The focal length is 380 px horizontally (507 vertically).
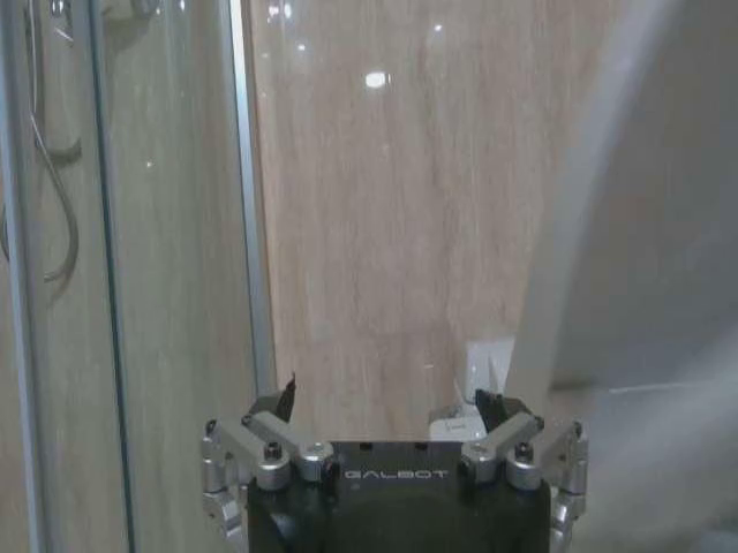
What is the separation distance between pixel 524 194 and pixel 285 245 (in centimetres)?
46.0

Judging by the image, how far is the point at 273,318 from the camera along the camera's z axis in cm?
71.8

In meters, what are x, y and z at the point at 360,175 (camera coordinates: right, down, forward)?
(-0.023, -0.155, 0.723)

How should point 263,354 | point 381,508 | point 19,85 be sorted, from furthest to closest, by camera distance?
point 263,354, point 19,85, point 381,508

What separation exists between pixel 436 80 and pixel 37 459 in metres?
0.709

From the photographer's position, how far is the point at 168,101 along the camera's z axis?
74.2 centimetres

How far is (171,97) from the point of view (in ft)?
2.446

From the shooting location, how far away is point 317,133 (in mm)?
733

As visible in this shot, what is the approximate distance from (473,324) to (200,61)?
0.650 m

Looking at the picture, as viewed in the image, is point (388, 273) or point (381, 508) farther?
point (388, 273)

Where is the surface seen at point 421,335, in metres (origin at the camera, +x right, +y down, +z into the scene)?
(0.091, 0.075, 0.694)

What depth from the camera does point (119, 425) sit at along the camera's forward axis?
38.6 centimetres

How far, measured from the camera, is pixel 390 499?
0.115 meters

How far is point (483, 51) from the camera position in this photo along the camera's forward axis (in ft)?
2.366

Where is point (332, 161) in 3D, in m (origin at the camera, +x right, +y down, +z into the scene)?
(-0.077, -0.176, 0.728)

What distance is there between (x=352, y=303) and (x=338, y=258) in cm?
7.0

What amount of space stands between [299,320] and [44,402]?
42.0cm

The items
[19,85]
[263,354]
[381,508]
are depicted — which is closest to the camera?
[381,508]

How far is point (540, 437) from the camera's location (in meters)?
0.132

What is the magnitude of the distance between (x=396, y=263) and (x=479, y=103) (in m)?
0.283

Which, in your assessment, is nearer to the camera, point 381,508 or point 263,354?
point 381,508

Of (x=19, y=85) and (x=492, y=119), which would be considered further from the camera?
(x=492, y=119)

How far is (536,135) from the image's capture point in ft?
2.304
